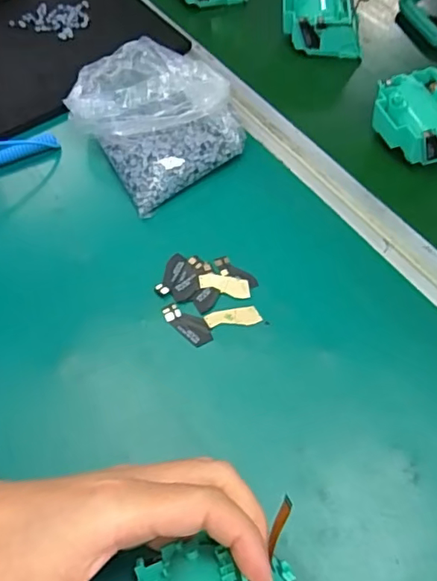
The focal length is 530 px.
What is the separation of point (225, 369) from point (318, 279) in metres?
0.096

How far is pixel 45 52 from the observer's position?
0.529 metres

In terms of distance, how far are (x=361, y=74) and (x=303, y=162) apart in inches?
5.77

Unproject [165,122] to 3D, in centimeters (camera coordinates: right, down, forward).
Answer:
(-4.3, -13.5, 42.2)

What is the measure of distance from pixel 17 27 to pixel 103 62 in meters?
0.164

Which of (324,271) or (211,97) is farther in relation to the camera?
(211,97)

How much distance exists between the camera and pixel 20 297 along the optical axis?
1.254 feet

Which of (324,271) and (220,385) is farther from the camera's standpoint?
(324,271)

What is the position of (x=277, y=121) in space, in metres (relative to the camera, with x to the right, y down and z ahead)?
(0.053, -0.152, 0.470)

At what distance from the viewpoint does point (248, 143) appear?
1.483 feet

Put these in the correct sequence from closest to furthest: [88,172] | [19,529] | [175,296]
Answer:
1. [19,529]
2. [175,296]
3. [88,172]

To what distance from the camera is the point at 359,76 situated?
0.517m

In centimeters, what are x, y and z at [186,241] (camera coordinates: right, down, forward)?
(-2.4, -3.7, 39.8)

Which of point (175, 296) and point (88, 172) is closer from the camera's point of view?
point (175, 296)

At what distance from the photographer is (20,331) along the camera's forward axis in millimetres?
369

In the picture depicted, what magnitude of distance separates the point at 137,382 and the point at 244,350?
0.241 feet

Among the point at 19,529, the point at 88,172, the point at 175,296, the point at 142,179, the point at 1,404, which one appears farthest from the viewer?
the point at 88,172

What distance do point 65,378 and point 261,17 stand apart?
17.70 inches

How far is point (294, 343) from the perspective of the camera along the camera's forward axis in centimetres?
34.8

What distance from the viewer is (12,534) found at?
21.4 centimetres

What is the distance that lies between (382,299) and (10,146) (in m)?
0.328

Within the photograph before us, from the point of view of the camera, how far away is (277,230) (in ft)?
1.334

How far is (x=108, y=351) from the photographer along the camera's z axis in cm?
35.5
